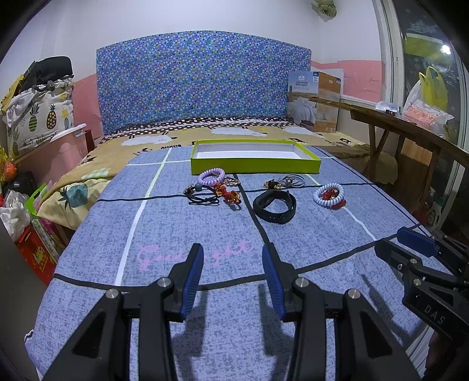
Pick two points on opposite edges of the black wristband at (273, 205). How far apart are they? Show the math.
True size ≈ 5.8 cm
Endpoints: (252, 203), (295, 209)
Size in the image = √((295 − 252)² + (209 − 203)²) = 43 px
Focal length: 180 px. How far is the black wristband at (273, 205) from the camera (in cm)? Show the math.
Distance = focal length × true size ÷ size in the image = 180 × 5.8 ÷ 43 = 24.3 cm
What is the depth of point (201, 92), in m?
1.271
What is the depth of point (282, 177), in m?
0.337
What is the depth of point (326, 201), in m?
0.250
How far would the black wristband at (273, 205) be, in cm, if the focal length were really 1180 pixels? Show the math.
Distance = focal length × true size ÷ size in the image = 1180 × 5.8 ÷ 43 = 159.2 cm
